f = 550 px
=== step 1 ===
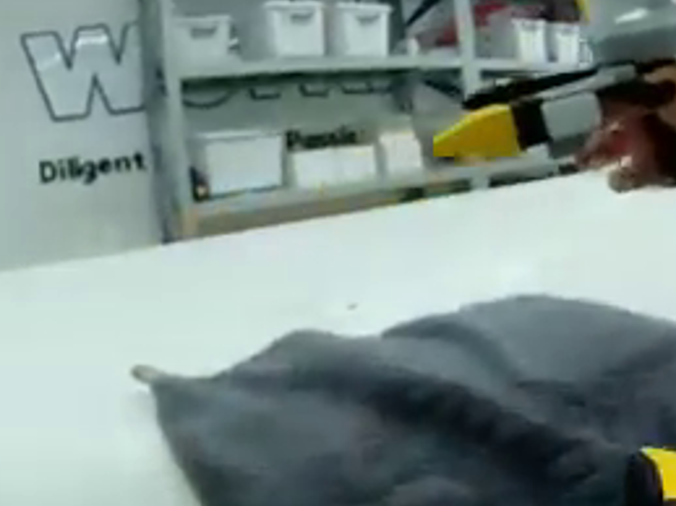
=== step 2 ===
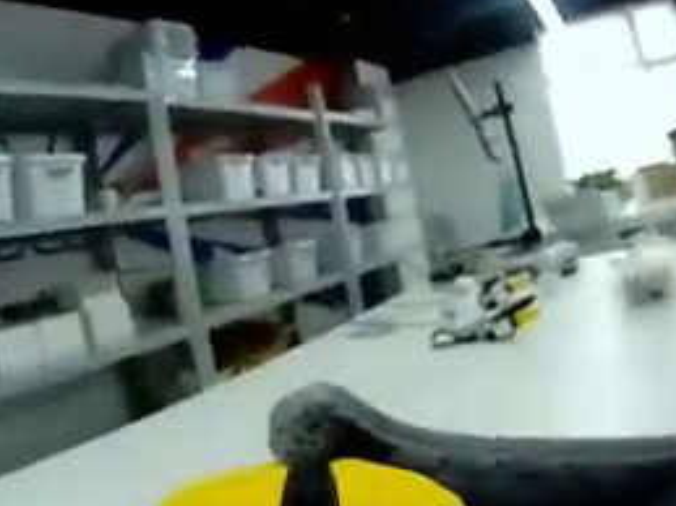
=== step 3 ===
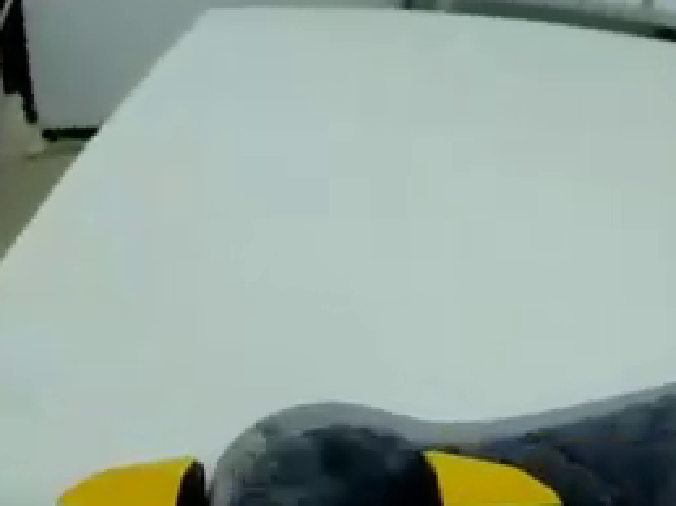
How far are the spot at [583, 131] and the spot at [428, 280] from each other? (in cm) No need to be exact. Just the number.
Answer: 23
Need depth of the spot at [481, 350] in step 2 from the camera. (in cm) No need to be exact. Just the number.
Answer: 106
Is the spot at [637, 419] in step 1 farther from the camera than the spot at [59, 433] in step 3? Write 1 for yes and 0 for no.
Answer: 1
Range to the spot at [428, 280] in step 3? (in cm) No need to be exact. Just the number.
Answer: 21
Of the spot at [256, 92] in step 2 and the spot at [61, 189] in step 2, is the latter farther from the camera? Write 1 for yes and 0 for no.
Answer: 0
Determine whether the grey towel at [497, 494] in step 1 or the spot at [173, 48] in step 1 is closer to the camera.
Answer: grey towel at [497, 494] in step 1
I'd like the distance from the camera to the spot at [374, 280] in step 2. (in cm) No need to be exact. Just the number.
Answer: 493
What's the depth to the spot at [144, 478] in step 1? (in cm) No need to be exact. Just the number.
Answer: 27
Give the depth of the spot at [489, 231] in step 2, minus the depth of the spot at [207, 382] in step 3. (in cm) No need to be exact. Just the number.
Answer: 562
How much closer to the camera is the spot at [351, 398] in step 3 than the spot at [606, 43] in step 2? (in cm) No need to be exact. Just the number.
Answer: 494
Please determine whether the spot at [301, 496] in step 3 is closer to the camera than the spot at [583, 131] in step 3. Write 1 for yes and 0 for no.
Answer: 1
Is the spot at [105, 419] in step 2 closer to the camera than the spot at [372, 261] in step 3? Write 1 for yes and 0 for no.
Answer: 0
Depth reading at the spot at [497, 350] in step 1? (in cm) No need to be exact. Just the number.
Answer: 38
